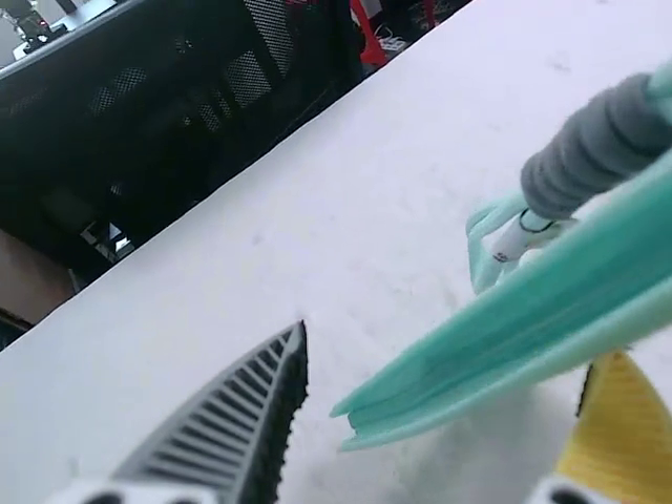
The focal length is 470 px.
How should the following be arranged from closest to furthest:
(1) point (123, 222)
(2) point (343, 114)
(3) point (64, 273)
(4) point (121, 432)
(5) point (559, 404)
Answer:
(5) point (559, 404) < (4) point (121, 432) < (2) point (343, 114) < (1) point (123, 222) < (3) point (64, 273)

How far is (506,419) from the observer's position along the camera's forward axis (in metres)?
0.251

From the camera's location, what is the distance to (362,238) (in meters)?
0.387

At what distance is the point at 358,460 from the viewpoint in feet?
0.877

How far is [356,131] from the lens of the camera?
498mm

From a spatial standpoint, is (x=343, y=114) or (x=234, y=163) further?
(x=234, y=163)

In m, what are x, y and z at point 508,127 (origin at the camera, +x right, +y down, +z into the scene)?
(0.147, -0.108, 0.404)

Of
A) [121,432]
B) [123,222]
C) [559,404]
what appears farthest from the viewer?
[123,222]

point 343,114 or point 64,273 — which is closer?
point 343,114

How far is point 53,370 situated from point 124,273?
11.1cm

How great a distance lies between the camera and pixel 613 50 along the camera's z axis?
41.6 cm

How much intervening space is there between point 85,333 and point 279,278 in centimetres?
20.5

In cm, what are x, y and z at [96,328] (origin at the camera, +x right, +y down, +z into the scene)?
(-22.6, 6.9, 44.9)

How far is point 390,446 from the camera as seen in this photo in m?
0.266

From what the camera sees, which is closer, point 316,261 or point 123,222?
point 316,261

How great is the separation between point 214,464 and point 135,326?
378mm

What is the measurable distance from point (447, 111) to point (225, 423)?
1.381 ft

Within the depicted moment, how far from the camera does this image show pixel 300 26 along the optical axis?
0.641 meters

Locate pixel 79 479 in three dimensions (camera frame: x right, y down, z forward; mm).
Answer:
(-181, 159, 336)

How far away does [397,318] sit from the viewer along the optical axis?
32.0 cm

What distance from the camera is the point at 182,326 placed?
0.403m

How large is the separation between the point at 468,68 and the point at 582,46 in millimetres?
104

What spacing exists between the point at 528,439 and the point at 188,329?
27.2 centimetres
